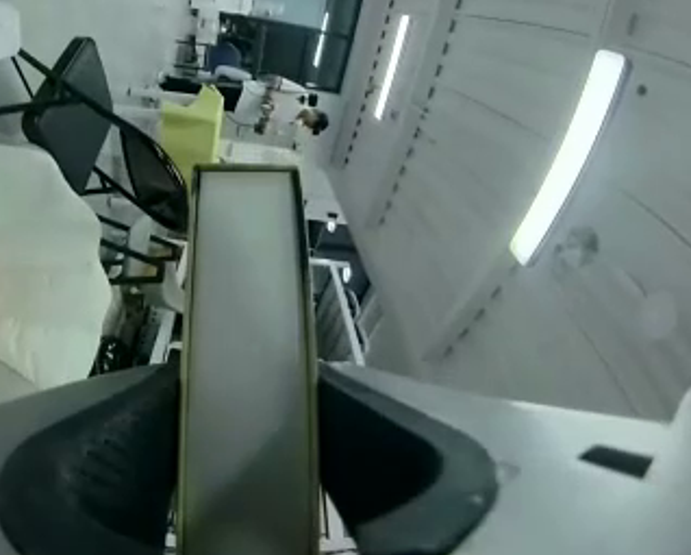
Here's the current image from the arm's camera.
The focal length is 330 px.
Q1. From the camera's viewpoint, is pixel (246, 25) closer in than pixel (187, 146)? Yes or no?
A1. no

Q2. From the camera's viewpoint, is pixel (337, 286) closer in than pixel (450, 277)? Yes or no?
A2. yes

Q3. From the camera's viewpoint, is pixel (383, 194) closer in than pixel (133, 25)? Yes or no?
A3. no

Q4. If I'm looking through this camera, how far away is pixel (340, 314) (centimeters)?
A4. about 262 centimeters

